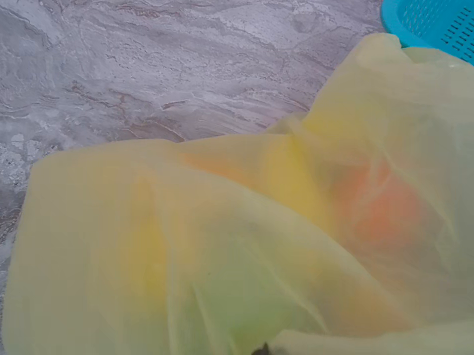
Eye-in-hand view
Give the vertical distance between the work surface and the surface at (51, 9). About 0.0 centimetres.
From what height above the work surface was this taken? About 29.7 centimetres.
